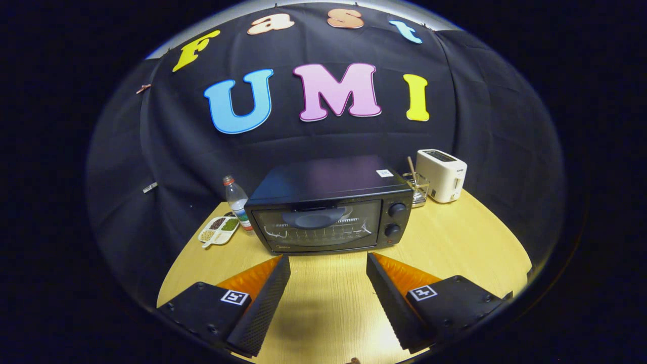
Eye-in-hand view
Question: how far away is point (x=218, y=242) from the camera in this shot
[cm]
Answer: Its depth is about 42.7 cm.

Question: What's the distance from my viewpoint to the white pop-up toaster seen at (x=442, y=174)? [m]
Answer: About 0.478 m from the camera.

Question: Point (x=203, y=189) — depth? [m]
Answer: Point (x=203, y=189) sits about 0.741 m away.

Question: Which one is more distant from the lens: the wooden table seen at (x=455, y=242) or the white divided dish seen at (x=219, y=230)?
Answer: The more distant is the white divided dish.

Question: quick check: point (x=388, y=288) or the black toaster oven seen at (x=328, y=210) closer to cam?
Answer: Point (x=388, y=288) is closer to the camera.

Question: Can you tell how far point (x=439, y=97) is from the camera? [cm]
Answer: 66.1 cm, roughly.

